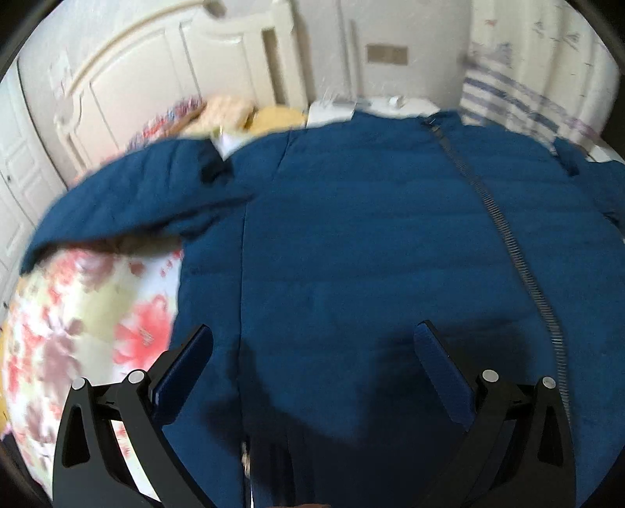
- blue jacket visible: True.
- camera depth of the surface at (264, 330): 143 mm.
